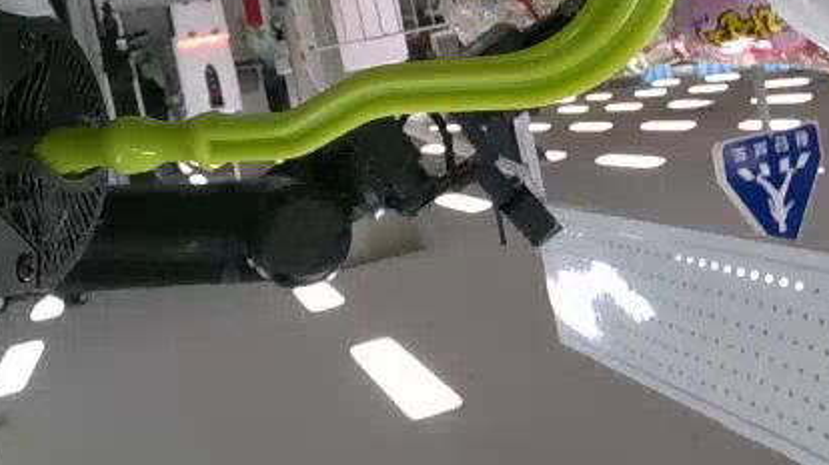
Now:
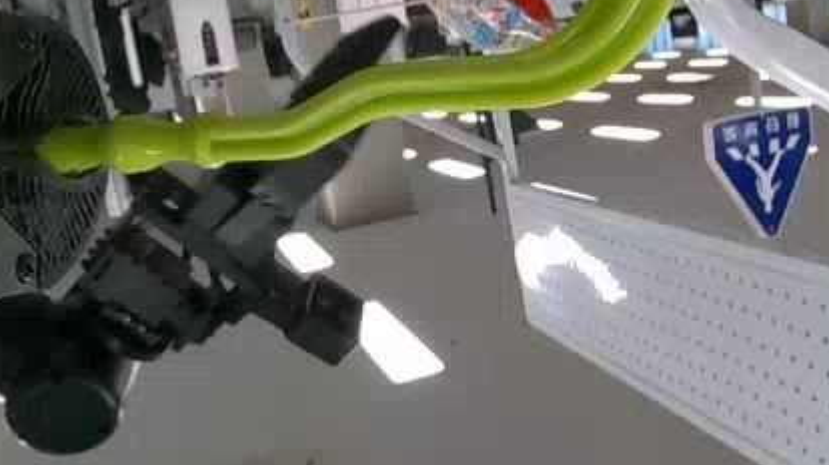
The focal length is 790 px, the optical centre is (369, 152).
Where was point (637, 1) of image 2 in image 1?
moved
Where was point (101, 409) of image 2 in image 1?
moved
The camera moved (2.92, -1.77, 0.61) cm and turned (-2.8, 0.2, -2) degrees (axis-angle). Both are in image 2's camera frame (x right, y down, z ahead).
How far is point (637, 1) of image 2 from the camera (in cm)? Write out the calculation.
In image 1: it moved, so can't triangulate
Estimated depth ≈ 15.8 cm
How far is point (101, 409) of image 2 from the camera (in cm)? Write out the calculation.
In image 1: it moved, so can't triangulate
Estimated depth ≈ 46.6 cm
